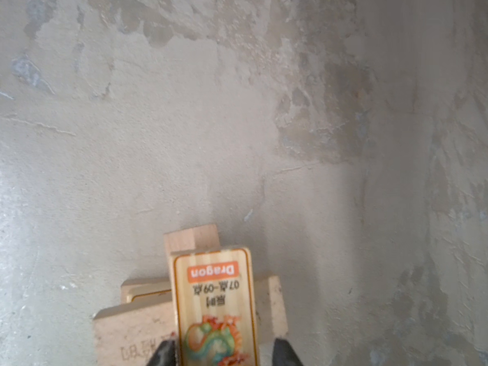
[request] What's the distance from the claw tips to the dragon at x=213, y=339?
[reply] 0.007 m
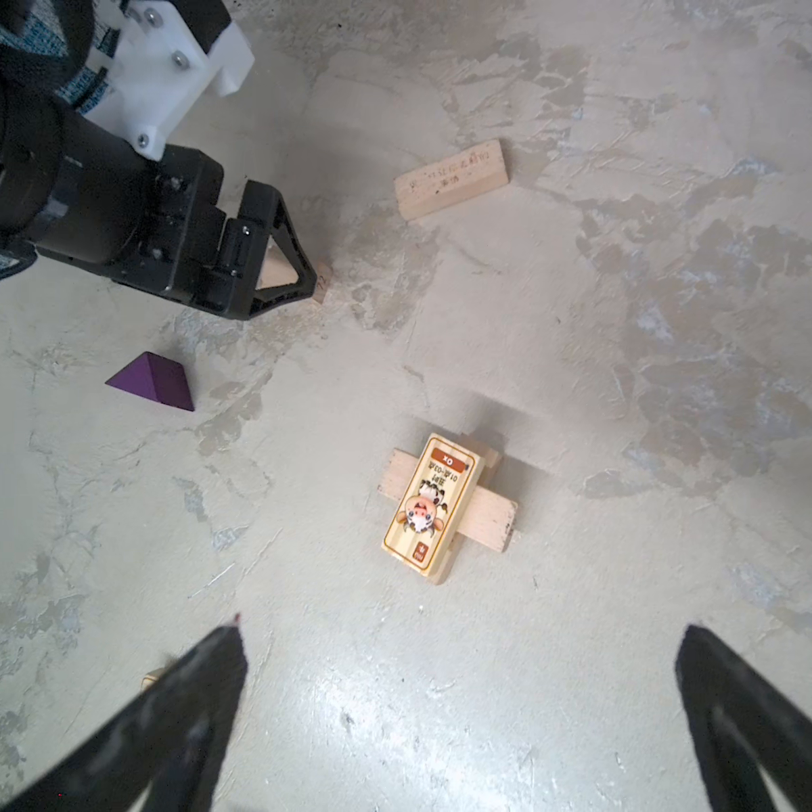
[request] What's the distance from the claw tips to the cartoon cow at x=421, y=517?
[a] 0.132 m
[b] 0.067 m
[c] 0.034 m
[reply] a
